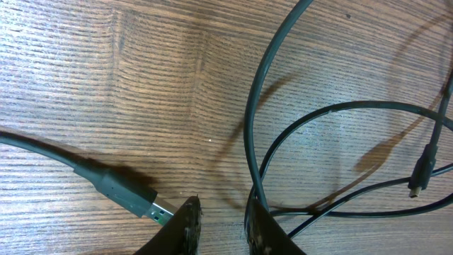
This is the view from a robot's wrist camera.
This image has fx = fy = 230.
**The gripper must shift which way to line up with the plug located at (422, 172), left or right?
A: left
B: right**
B

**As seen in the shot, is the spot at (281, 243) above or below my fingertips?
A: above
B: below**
B

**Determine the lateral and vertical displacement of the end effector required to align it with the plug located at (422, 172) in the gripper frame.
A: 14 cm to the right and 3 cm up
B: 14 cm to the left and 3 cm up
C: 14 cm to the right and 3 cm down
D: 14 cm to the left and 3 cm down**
C

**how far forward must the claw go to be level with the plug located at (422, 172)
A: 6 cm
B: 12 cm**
A

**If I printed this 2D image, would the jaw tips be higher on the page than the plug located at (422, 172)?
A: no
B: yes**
A

